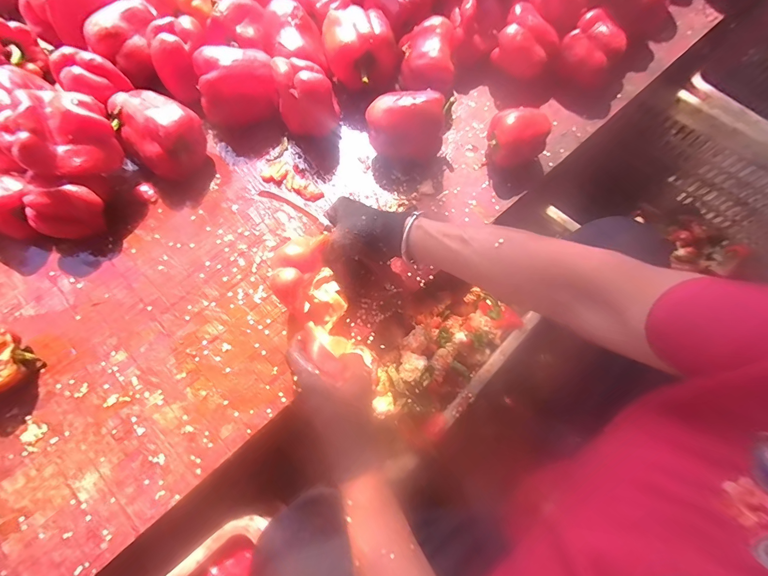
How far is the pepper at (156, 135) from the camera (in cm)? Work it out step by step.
Edge pixels: (110, 97), (203, 164)
Real size ≈ 15.8 cm
Apparent size = √((203 − 110)² + (164 − 97)²) = 115 px
Focal length ≈ 360 px
Depth = focal length × real size / apparent size = 360 × 15.8 / 115 = 49.5 cm
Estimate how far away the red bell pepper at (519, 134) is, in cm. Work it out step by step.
Edge pixels: (486, 134), (550, 134)
Real size ≈ 8.8 cm
Apparent size = 550 − 486 = 64 px
Depth = focal length × real size / apparent size = 360 × 8.8 / 64 = 49.5 cm
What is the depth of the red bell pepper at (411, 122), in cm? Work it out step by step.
Edge pixels: (365, 121), (446, 121)
Real size ≈ 11.0 cm
Apparent size = 446 − 365 = 81 px
Depth = focal length × real size / apparent size = 360 × 11.0 / 81 = 48.9 cm
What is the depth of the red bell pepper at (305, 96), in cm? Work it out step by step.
Edge pixels: (304, 60), (304, 136)
Real size ≈ 10.5 cm
Apparent size = 136 − 60 = 76 px
Depth = focal length × real size / apparent size = 360 × 10.5 / 76 = 49.7 cm
